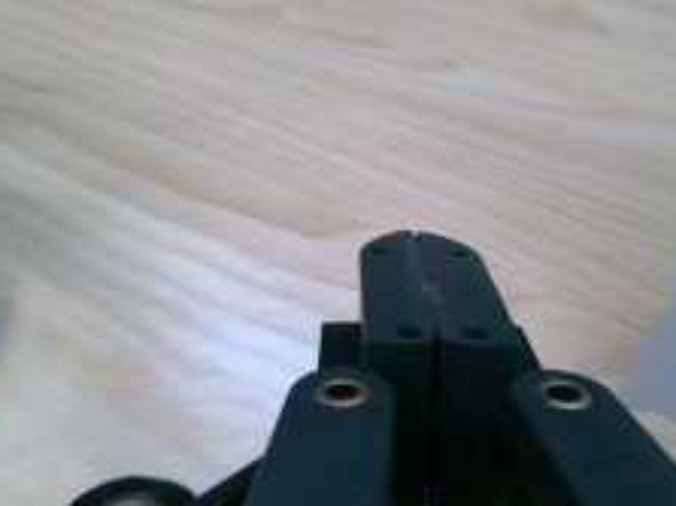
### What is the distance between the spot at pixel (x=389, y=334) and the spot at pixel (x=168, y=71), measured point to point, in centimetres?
20.2 centimetres.

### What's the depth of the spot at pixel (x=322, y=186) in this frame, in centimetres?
20.6 centimetres.

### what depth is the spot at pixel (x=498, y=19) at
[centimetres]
28.1 centimetres.

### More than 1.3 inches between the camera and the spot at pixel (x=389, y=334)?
Yes.

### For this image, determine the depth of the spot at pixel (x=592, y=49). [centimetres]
26.4 centimetres.

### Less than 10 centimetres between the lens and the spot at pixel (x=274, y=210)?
No.

